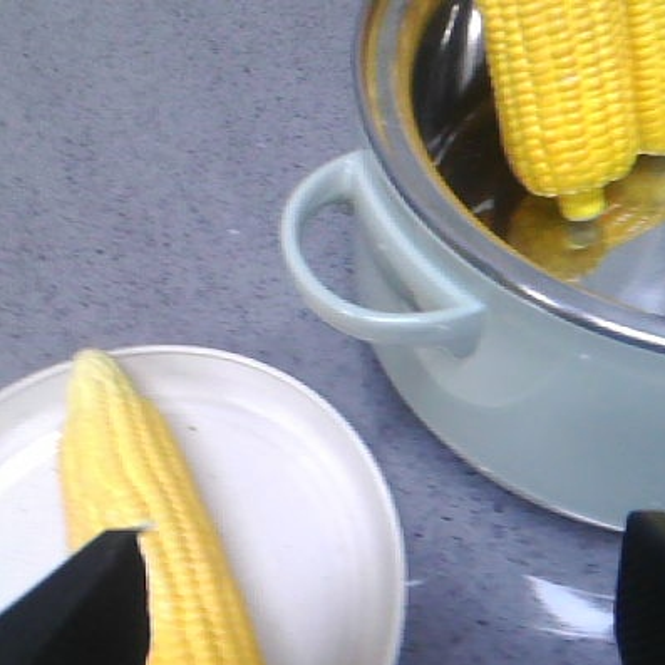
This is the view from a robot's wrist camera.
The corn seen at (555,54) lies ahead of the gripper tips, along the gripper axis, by 20.2 centimetres.
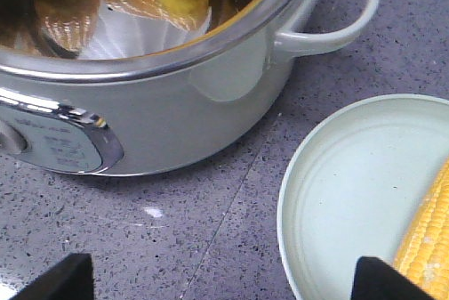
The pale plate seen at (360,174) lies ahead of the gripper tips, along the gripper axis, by 19.7 centimetres.
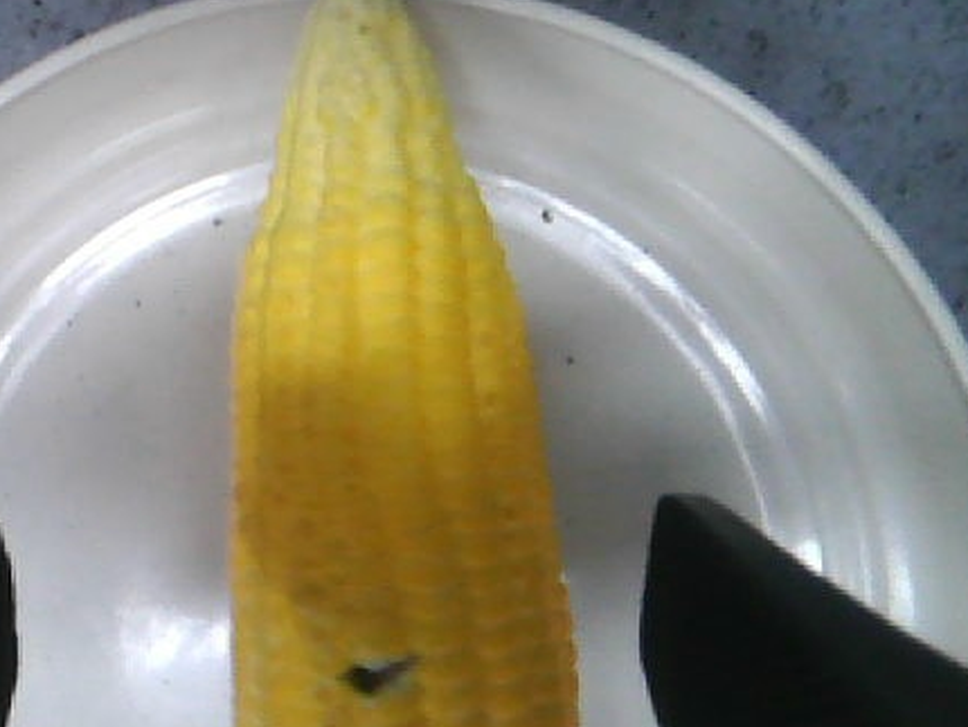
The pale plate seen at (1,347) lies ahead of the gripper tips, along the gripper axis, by 7.1 centimetres.
